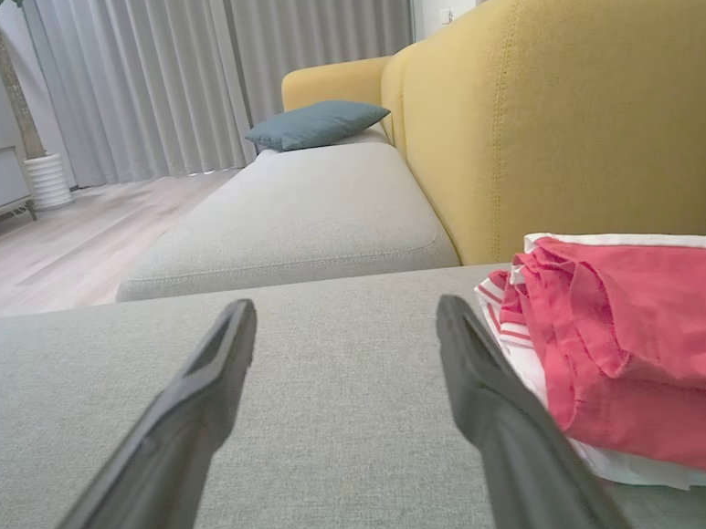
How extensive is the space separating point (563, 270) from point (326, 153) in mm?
1304

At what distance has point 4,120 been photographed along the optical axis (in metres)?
3.027

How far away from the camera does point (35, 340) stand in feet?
1.454

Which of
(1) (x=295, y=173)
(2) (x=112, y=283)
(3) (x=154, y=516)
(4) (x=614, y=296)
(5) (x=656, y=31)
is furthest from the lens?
(2) (x=112, y=283)

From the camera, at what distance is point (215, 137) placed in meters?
3.802

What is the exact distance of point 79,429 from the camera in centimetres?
29.7

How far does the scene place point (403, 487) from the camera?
9.06 inches

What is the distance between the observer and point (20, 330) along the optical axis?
1.566ft

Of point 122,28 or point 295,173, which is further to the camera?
point 122,28

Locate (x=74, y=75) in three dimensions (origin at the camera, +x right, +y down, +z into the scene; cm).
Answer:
(-227.4, -154.9, 360.2)

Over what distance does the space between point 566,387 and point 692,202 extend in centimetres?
51.9

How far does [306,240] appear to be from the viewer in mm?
713

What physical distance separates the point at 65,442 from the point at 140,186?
12.417 ft

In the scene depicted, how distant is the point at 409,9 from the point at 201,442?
3957 mm

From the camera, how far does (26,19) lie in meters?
3.423

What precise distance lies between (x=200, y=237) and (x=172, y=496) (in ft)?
2.454

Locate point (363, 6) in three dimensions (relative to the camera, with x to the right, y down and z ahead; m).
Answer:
(0.082, -1.964, 3.460)

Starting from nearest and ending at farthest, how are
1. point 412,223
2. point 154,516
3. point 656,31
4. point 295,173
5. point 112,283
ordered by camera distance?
1. point 154,516
2. point 656,31
3. point 412,223
4. point 295,173
5. point 112,283

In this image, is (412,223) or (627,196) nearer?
(627,196)

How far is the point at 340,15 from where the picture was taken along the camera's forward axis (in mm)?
3484

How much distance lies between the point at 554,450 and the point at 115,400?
33.3cm

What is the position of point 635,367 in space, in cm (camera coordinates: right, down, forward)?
(11.6, 4.2, 18.5)

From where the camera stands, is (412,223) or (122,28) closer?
(412,223)
